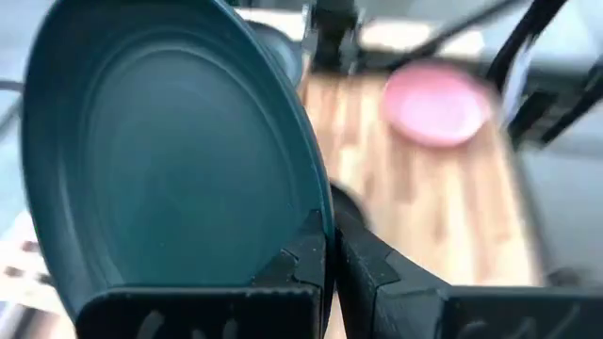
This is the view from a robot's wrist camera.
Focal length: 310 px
> The surface at (x=131, y=82) or the surface at (x=569, y=320): which one is farther away from the camera?
Farther: the surface at (x=131, y=82)
> Straight-line distance, the surface at (x=336, y=249) to the surface at (x=569, y=320) (centimetres)?
About 5.6 cm, straight-line.
> is the surface at (x=458, y=125) more distant from the lens than the surface at (x=124, y=176)
Write 1 for yes and 0 for no.
1
